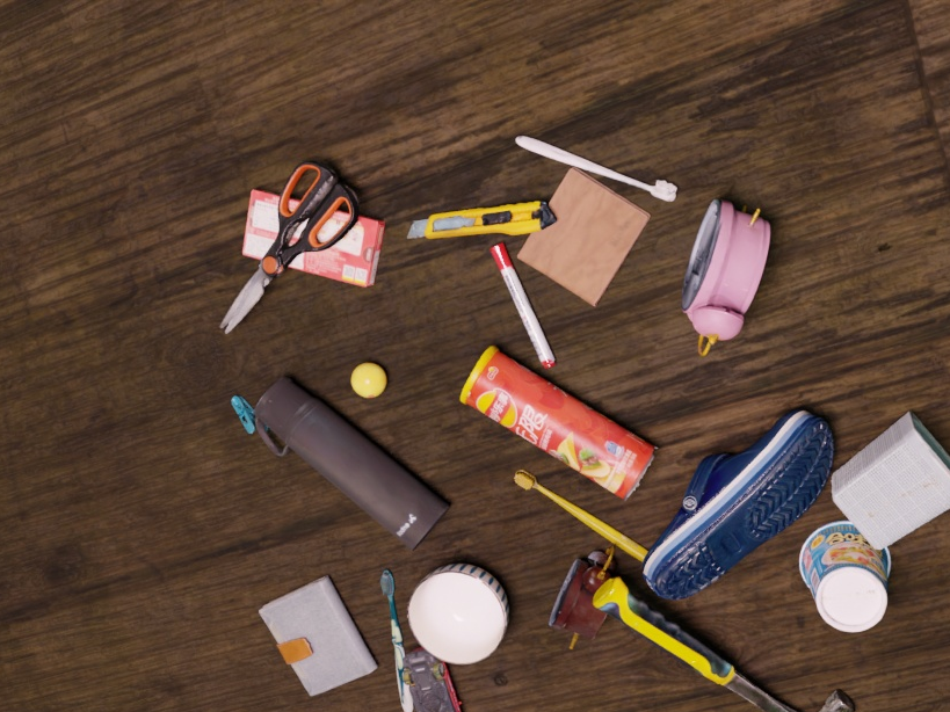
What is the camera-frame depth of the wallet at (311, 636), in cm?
130.5
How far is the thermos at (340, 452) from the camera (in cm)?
123.1
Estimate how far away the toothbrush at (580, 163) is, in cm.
111.5
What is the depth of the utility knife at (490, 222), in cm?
114.6
